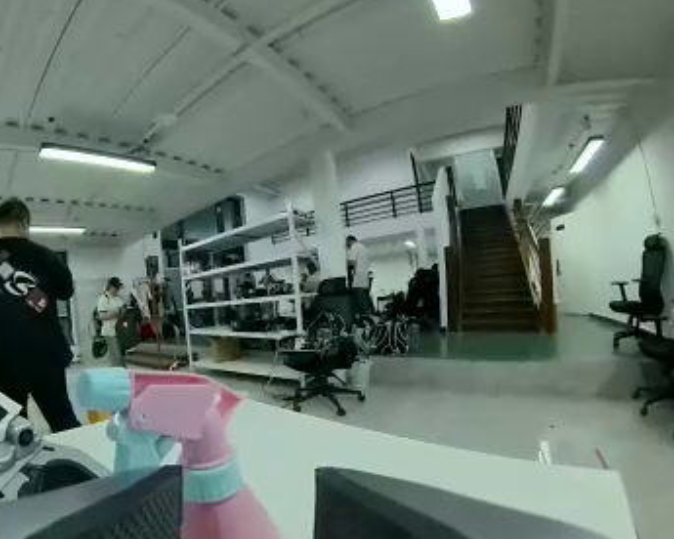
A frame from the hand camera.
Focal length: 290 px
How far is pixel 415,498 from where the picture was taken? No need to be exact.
Close to 7 cm.
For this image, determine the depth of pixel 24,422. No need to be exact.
Estimated at 13 cm.
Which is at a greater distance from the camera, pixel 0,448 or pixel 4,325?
Pixel 4,325 sits farther back.
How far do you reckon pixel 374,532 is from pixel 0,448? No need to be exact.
Close to 27 cm.
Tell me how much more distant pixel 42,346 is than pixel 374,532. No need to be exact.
by 74 cm
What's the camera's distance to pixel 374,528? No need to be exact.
I'd estimate 6 cm.
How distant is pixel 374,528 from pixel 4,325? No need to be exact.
I'd say 143 cm.
